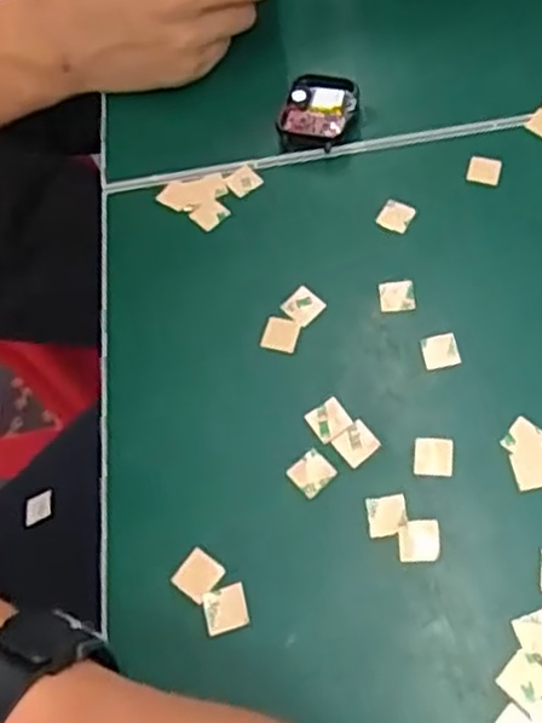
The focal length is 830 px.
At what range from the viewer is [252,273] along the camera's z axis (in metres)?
0.396

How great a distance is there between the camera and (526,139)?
0.406m

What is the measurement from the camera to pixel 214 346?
38.3 centimetres

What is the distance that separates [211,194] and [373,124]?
93 millimetres

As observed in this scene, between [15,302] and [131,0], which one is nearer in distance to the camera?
[131,0]

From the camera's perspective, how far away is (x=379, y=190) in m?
0.405

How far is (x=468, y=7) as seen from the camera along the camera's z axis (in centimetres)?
46.3

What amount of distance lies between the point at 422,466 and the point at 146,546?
4.45 inches

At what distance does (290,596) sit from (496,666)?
8.0 centimetres

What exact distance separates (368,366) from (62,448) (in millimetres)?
210

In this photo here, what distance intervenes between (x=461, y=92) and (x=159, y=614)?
0.987 ft

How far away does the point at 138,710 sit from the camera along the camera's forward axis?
271mm

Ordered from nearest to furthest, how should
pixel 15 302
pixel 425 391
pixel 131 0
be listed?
pixel 425 391
pixel 131 0
pixel 15 302

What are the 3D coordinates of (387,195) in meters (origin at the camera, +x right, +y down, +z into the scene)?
(0.058, -0.082, 0.403)

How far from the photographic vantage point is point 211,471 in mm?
358

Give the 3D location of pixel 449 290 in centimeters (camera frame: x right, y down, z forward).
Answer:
(8.2, -3.3, 37.6)

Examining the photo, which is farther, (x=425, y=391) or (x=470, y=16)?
(x=470, y=16)

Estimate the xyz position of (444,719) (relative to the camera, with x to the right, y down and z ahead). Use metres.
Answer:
(0.062, 0.124, 0.304)

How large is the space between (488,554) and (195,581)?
0.113 metres

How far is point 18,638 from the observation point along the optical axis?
27.2 centimetres

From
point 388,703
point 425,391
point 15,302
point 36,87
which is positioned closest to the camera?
point 388,703

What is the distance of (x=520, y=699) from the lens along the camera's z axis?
30.0cm

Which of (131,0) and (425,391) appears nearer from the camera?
(425,391)
